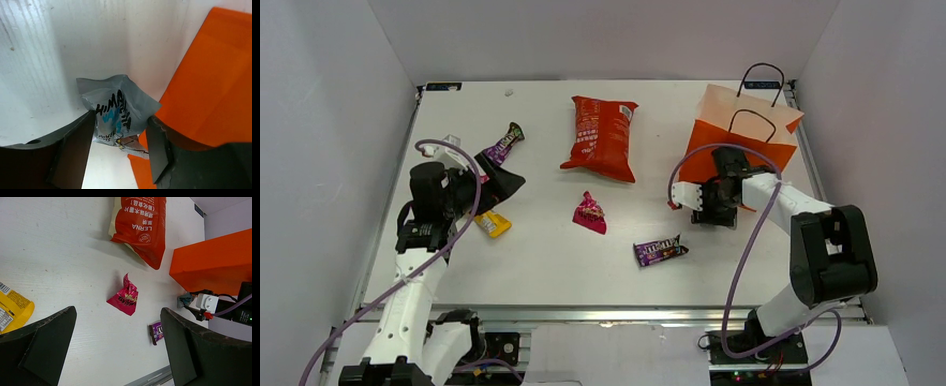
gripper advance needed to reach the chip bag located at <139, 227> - 25.4 centimeters.
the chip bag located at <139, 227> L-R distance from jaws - Right: 4.2 centimeters.
